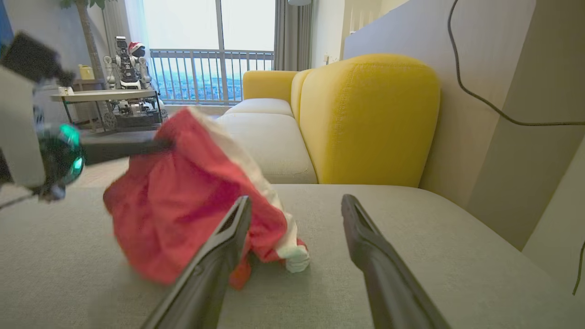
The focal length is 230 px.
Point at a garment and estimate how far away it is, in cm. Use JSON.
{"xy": [169, 200], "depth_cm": 24.6}
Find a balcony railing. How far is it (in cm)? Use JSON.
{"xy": [198, 74], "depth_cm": 375.7}
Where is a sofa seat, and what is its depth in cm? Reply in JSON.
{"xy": [267, 133], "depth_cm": 107.9}
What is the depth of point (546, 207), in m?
0.572
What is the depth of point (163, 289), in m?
0.260
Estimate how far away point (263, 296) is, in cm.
25.9
